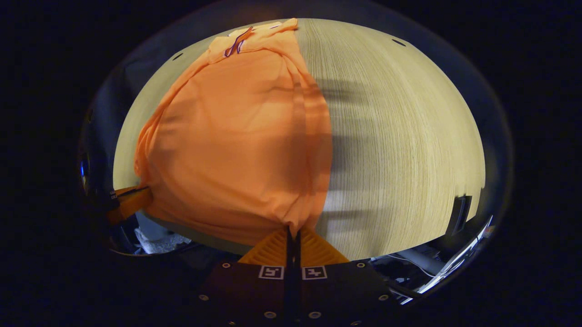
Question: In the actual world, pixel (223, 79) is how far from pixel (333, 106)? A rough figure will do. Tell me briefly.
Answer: approx 17 cm

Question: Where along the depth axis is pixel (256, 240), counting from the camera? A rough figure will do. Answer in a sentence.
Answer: It's about 14 cm away.

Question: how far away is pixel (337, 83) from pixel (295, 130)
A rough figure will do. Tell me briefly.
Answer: Looks like 10 cm.

